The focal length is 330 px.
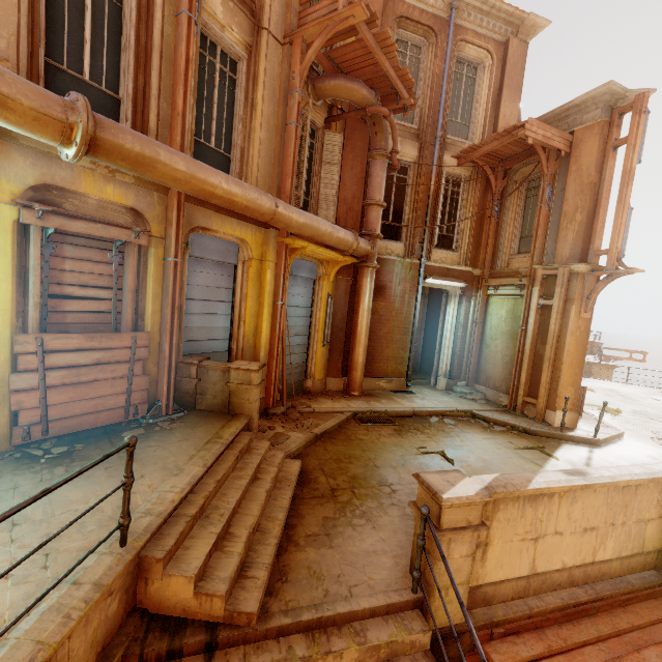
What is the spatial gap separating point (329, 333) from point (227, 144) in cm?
554

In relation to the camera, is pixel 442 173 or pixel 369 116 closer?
pixel 369 116

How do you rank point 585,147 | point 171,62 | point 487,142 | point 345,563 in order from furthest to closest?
point 487,142 > point 585,147 > point 171,62 > point 345,563

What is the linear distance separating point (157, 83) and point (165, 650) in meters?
7.30

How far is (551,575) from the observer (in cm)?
410

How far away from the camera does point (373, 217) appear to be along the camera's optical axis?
9.84m

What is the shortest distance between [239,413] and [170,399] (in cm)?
126

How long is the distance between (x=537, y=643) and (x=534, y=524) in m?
1.23

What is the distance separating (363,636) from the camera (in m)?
3.19

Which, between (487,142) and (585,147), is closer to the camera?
(585,147)

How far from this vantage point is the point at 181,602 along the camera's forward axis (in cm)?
305

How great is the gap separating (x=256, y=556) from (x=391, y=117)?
397 inches

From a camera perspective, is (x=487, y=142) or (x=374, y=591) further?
(x=487, y=142)

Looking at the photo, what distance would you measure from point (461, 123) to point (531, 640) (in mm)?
13667

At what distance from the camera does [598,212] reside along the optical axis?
892 centimetres

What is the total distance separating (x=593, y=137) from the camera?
904 cm

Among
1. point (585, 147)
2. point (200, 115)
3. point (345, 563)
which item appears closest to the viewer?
point (345, 563)

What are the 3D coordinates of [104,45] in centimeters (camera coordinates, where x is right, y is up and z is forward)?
(-347, 436, 507)

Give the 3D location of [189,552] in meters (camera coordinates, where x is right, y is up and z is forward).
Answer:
(-1.41, -2.21, 3.29)

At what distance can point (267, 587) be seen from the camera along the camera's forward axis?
136 inches

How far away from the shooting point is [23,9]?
157 inches

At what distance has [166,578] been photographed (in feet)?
9.97

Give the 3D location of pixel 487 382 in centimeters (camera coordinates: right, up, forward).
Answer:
(553, -184, 1173)
